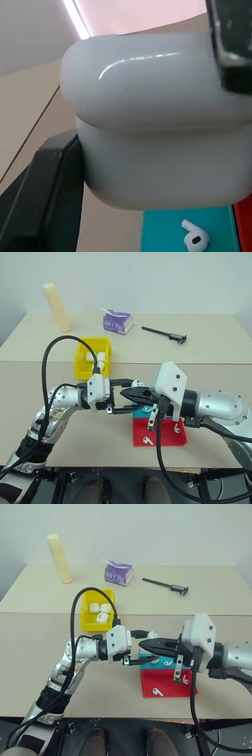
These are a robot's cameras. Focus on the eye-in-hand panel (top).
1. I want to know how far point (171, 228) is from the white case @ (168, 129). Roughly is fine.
About 0.18 m
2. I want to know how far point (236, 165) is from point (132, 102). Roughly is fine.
About 0.03 m
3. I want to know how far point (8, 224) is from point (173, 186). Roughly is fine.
About 0.04 m
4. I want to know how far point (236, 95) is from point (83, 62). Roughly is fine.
About 0.03 m
